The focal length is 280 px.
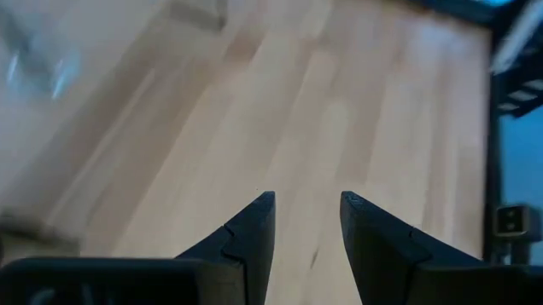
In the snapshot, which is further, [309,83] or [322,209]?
[309,83]

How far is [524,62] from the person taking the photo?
54.9 centimetres

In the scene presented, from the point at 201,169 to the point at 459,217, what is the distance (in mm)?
387

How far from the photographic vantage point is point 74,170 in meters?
0.37

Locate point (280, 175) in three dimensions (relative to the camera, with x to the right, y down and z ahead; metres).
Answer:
(0.013, 0.034, 0.400)

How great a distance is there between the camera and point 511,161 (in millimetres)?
451

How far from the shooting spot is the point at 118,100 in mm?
416

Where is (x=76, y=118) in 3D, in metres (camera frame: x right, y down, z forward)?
(-0.280, -0.048, 0.397)

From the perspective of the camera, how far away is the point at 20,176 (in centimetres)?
35.6

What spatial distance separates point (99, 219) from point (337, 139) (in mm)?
350

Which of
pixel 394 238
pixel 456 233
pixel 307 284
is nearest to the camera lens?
pixel 394 238

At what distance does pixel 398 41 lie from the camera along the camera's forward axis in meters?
0.54

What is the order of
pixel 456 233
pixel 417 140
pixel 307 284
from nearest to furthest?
pixel 307 284, pixel 456 233, pixel 417 140

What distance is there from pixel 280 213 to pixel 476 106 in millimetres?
418

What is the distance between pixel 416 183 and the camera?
421 millimetres

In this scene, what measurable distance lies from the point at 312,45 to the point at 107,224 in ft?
1.43

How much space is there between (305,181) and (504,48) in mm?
522

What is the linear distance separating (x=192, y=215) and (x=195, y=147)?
0.10m

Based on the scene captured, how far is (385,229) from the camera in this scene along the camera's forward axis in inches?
2.82

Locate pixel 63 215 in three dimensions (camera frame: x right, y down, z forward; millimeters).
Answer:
(-260, 79, 343)

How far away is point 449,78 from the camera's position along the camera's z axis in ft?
1.70

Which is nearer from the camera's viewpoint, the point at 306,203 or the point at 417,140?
the point at 306,203

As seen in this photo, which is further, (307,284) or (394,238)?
(307,284)
